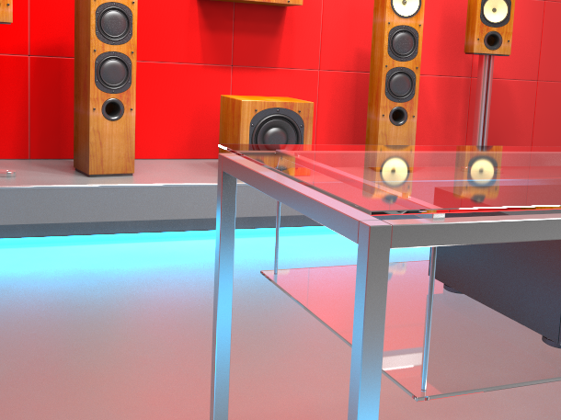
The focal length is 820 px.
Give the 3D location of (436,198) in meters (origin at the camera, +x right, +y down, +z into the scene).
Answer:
(0.17, -0.01, 0.90)

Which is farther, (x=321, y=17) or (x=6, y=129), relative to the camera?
(x=321, y=17)

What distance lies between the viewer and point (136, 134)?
13.9ft

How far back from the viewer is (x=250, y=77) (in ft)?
14.4

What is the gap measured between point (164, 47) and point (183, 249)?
1248mm

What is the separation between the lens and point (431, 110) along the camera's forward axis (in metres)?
4.80

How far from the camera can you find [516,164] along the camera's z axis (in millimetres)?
1221

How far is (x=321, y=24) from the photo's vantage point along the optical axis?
446 cm

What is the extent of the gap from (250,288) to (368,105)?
5.62 feet

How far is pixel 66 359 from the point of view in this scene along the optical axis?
2241 millimetres

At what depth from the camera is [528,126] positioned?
5.06 metres

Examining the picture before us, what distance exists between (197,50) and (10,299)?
1935mm

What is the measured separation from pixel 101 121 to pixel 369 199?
9.54 feet

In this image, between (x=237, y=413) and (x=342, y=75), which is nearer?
(x=237, y=413)

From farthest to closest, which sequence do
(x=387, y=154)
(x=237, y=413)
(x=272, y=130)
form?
1. (x=272, y=130)
2. (x=237, y=413)
3. (x=387, y=154)

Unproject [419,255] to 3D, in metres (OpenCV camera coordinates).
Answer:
(0.61, 0.20, 3.52)

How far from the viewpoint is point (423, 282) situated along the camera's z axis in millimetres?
1328

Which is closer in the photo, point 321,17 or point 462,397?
point 462,397

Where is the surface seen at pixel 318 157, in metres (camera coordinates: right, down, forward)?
(0.06, -0.08, 1.20)

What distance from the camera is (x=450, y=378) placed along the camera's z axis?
935mm

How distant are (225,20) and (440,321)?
133 inches

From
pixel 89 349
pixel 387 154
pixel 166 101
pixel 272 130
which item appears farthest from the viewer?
pixel 166 101

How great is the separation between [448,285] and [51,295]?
1.85 meters
